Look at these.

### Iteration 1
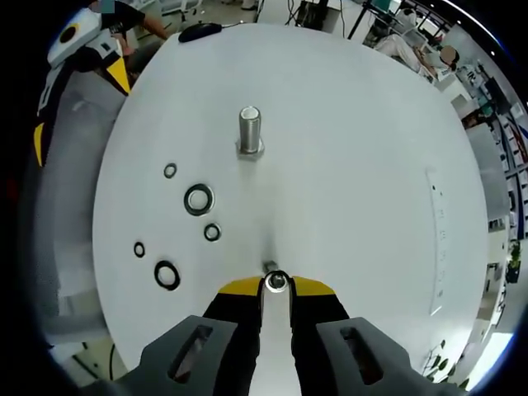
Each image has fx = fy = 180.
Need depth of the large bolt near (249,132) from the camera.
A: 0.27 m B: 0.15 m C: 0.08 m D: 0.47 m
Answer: B
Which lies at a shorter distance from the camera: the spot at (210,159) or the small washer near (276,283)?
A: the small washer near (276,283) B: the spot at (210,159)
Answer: A

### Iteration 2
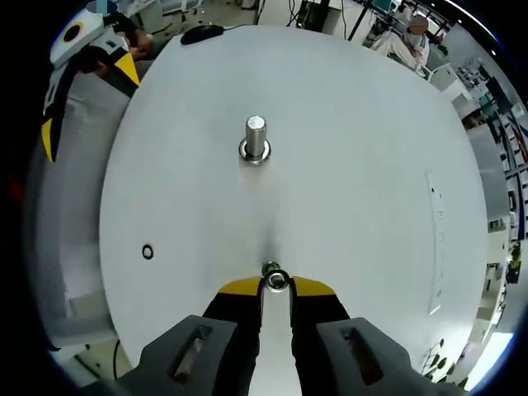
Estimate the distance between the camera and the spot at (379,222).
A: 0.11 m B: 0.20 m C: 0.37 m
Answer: B
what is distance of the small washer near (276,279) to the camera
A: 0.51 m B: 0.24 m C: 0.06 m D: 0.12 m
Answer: D
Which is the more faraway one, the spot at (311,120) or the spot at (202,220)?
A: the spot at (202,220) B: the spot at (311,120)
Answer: B

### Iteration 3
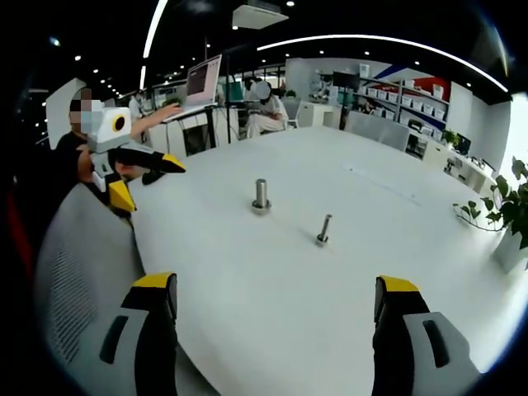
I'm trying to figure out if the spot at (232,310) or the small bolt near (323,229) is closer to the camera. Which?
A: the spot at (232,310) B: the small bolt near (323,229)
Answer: A
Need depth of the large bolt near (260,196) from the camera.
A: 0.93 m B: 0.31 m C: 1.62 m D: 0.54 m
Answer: B
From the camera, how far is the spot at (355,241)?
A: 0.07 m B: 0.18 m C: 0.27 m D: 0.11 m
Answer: C
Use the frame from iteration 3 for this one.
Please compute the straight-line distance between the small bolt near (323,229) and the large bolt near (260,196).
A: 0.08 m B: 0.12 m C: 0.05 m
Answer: B
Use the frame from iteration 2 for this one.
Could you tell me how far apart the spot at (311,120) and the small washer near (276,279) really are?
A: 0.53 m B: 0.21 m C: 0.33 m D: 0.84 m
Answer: B
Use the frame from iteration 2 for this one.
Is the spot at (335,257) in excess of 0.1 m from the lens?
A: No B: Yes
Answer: B
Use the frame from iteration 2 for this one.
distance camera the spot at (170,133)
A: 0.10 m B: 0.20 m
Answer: B
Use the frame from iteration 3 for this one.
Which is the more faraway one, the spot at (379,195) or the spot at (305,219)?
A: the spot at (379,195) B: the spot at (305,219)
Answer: A
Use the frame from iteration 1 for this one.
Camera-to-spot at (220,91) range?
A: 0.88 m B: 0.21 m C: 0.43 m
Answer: B
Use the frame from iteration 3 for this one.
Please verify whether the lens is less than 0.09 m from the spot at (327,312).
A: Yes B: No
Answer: B
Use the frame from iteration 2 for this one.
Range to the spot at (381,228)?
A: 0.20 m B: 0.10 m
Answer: A
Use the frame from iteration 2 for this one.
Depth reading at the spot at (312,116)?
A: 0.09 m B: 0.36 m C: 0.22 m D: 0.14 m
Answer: C
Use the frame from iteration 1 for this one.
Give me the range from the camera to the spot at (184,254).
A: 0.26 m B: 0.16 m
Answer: B
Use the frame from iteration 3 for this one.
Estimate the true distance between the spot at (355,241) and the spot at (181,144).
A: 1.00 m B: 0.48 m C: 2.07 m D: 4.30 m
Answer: C
